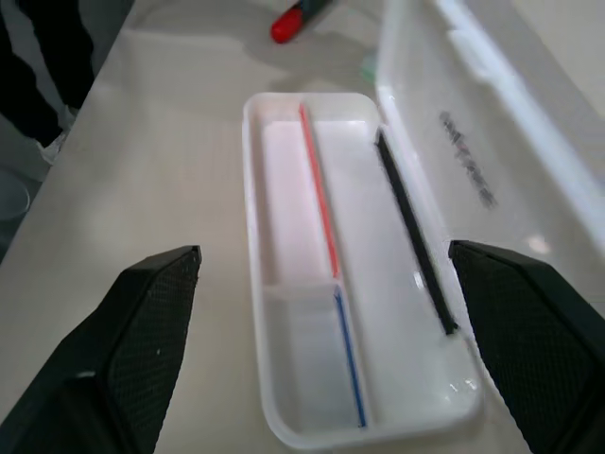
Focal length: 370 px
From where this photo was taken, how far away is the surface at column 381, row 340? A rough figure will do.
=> 7in
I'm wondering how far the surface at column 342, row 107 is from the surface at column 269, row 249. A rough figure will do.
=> 5in
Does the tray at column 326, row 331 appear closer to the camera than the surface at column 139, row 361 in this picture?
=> no
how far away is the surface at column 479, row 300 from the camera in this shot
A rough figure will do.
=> 3in
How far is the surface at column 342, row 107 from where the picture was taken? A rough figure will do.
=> 10in
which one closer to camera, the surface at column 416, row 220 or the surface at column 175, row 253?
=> the surface at column 175, row 253
